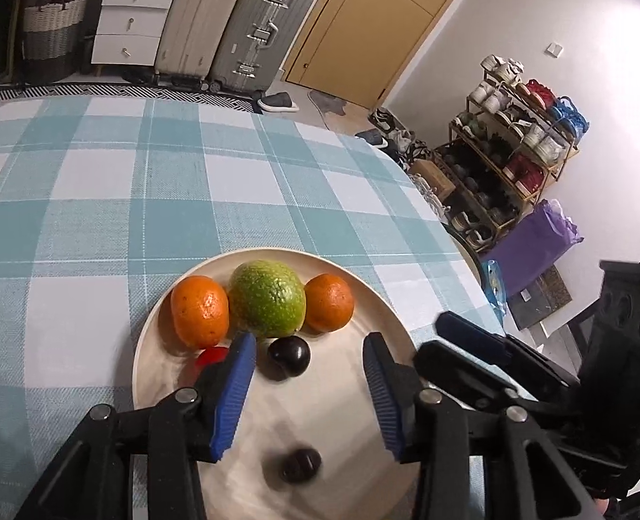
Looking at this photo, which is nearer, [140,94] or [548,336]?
[140,94]

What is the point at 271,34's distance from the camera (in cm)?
124.5

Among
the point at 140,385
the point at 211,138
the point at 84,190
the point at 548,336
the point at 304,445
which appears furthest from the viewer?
the point at 548,336

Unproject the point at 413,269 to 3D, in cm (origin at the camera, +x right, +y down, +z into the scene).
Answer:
(12.2, 1.2, 37.6)

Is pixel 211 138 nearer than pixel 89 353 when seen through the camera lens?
No

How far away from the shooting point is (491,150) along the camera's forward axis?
1.540 m

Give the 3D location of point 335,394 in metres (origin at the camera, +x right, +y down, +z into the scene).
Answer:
(0.013, 0.104, 0.216)

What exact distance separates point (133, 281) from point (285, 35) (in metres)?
1.650

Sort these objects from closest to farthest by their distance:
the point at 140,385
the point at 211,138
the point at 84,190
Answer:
the point at 140,385 < the point at 84,190 < the point at 211,138

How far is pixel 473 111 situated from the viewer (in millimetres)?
1787

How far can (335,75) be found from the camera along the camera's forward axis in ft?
7.394

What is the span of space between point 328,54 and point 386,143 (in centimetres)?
95.9

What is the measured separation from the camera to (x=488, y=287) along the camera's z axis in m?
0.879

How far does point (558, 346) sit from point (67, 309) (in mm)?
2605

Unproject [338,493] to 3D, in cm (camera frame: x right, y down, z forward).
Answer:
(1.5, 16.8, 16.6)

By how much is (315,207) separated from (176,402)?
1.002 ft

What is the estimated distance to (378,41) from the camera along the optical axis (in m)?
2.070

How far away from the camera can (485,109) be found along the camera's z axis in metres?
1.480

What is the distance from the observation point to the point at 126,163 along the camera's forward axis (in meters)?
0.252

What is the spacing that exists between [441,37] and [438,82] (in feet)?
1.797

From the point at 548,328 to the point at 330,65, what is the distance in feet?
8.509

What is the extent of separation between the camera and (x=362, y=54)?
7.017 ft
